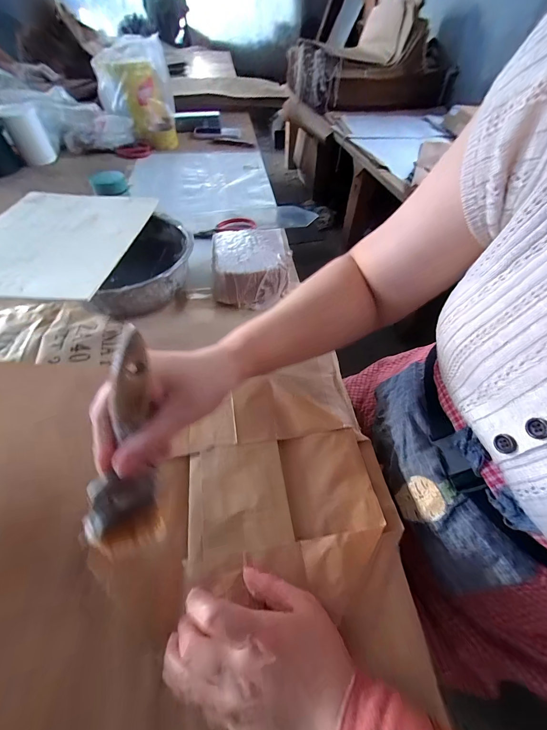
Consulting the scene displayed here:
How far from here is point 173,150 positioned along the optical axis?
92.2cm

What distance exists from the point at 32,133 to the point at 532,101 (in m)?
1.17

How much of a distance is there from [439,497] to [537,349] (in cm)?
16.3

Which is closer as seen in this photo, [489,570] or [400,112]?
[489,570]

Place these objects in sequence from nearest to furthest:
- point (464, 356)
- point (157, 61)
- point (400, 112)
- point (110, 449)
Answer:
point (110, 449), point (464, 356), point (157, 61), point (400, 112)

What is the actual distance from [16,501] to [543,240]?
0.46 m

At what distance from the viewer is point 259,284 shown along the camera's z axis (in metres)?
0.43

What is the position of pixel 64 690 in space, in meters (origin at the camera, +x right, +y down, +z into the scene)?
(-0.143, 0.222, 0.194)

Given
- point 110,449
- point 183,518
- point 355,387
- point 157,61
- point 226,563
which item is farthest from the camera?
point 157,61

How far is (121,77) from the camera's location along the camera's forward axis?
80.8 cm

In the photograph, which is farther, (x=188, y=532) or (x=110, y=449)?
(x=188, y=532)

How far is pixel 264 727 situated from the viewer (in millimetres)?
173

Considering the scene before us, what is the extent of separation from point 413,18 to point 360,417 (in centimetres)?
209.0

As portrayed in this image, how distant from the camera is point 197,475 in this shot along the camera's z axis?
28.9 cm

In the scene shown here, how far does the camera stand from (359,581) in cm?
23.9

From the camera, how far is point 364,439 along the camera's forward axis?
31.8 cm

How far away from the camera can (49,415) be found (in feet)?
1.03

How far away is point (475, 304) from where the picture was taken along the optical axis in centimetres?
21.3

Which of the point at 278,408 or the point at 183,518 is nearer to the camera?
the point at 183,518

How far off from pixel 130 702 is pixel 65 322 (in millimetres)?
427

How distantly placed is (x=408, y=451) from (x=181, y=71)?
2.22 metres

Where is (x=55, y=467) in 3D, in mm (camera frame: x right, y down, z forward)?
(-221, 104, 287)

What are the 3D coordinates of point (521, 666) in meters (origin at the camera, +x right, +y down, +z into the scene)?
(0.252, 0.306, 0.289)
